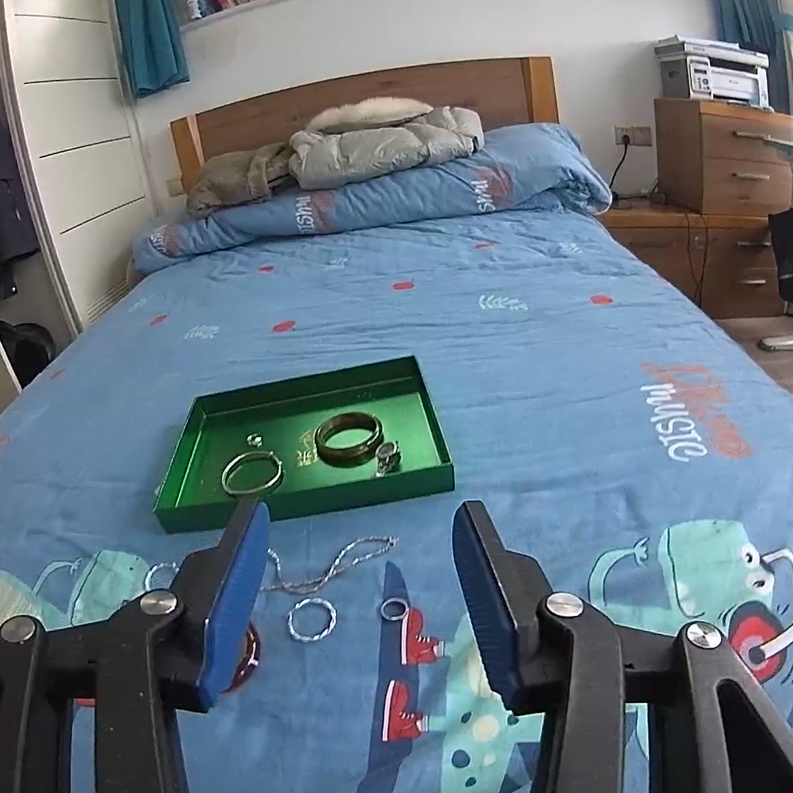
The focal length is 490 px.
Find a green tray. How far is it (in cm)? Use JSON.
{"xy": [433, 477], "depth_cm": 44.2}
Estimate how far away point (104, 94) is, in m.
1.595
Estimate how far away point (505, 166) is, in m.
1.329
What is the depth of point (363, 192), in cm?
139.3
